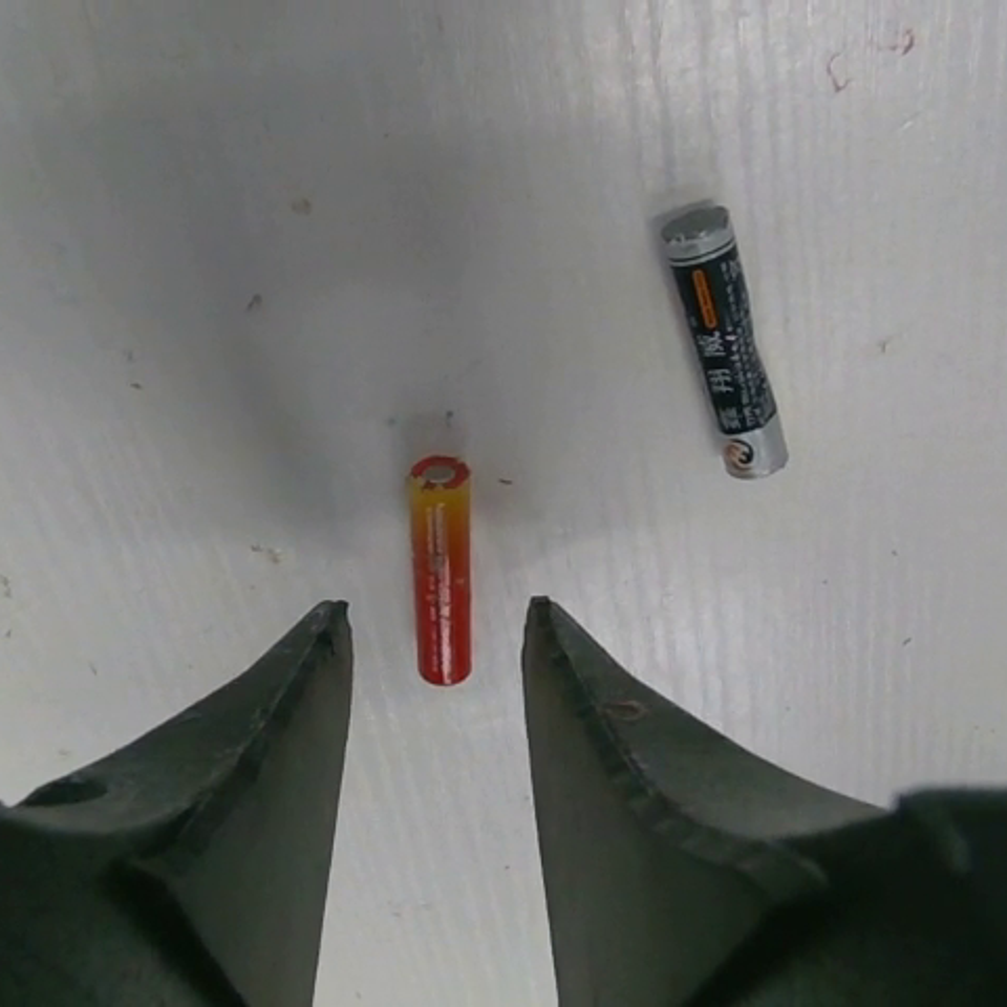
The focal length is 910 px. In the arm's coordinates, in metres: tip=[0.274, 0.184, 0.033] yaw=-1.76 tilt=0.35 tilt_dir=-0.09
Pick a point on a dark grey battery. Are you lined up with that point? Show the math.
Dark grey battery: pixel (697, 231)
Going straight down, the gripper lands at: (442, 581)
Gap right in the image ≈ 0.035 m
Gap up in the image ≈ 0.061 m
Image right, in the arm's axes = (cos(yaw), sin(yaw)) = (cos(-1.76), sin(-1.76)) = (-0.188, -0.982)
Image up, in the arm's axes = (-sin(yaw), cos(yaw)) = (0.982, -0.188)
Move = gap right × image right + gap up × image up = 0.035 × (-0.188, -0.982) + 0.061 × (0.982, -0.188) = (0.053, -0.046) m
Target = tip + move = (0.274, 0.184) + (0.053, -0.046) = (0.327, 0.138) m
Length of the move = √(0.053² + (-0.046)²) = 0.070 m
Lined up (within 0.02 m)? 0.070 ≥ 0.02, so no
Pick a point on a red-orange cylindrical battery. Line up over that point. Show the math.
Red-orange cylindrical battery: pixel (437, 473)
Going straight down, the gripper lands at: (442, 581)
Gap right in the image ≈ -0.002 m
Gap up in the image ≈ 0.019 m
Image right, in the arm's axes = (cos(yaw), sin(yaw)) = (cos(-1.76), sin(-1.76)) = (-0.188, -0.982)
Image up, in the arm's axes = (-sin(yaw), cos(yaw)) = (0.982, -0.188)
Move = gap right × image right + gap up × image up = -0.002 × (-0.188, -0.982) + 0.019 × (0.982, -0.188) = (0.019, -0.002) m
Target = tip + move = (0.274, 0.184) + (0.019, -0.002) = (0.293, 0.182) m
Length of the move = √(0.019² + (-0.002)²) = 0.019 m
Already lined up (within 0.02 m)? 0.019 < 0.02, so yes
